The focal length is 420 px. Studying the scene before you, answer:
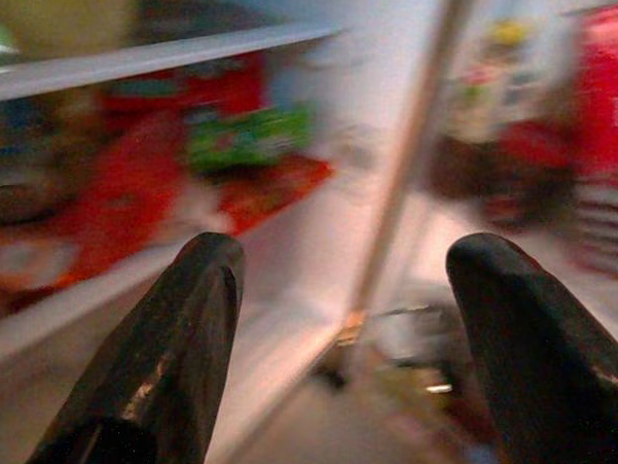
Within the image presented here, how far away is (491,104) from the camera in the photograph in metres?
0.439

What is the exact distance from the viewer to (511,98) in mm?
428

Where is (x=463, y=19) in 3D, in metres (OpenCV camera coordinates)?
(0.161, -0.222, 0.434)

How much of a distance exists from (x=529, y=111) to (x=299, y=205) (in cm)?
28.3

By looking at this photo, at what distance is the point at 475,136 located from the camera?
464 mm

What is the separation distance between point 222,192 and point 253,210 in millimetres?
37

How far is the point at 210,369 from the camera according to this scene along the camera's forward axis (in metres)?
0.075

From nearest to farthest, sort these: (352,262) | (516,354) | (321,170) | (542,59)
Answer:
1. (516,354)
2. (542,59)
3. (321,170)
4. (352,262)

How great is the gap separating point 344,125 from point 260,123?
114mm

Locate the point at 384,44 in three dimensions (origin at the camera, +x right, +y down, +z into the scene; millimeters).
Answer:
(82, -205, 459)

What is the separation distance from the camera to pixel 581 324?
64mm

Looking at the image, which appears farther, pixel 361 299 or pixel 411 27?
pixel 361 299

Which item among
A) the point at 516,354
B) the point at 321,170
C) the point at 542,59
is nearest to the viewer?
the point at 516,354

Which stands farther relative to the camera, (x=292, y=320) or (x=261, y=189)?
(x=292, y=320)

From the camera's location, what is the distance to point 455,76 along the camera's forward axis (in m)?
0.461

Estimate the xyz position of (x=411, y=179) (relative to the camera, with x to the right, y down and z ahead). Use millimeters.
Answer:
(131, -67, 534)

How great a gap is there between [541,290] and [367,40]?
0.448 meters

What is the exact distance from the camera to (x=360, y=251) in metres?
0.616

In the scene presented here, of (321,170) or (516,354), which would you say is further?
(321,170)

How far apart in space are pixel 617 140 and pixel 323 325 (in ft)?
1.555

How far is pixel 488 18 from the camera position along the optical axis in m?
0.422

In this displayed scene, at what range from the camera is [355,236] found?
1.967ft

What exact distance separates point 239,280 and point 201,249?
0.012m
